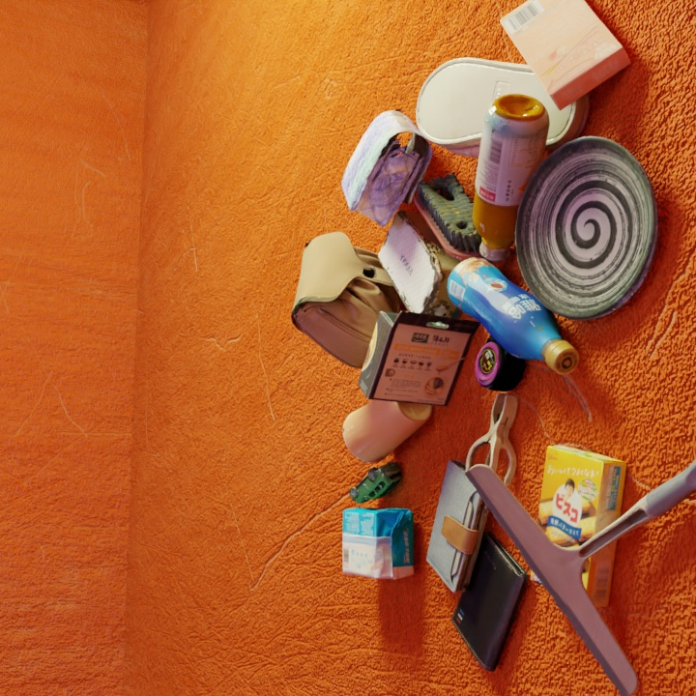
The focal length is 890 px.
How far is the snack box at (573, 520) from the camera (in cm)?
85.6
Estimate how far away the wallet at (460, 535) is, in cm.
103.3
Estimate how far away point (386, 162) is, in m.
1.168
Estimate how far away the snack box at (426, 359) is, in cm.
108.4
